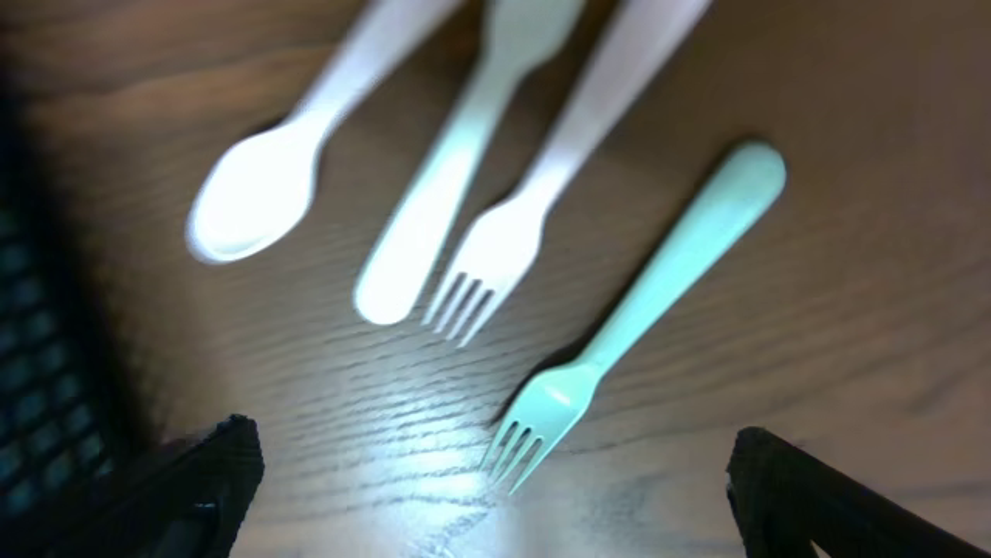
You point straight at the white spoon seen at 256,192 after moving 8.8 centimetres left and 2.2 centimetres up.
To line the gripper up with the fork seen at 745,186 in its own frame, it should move 9.1 centimetres right and 2.6 centimetres up.
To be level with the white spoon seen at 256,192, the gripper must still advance 11.0 centimetres.
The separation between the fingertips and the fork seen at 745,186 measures 14.3 centimetres.
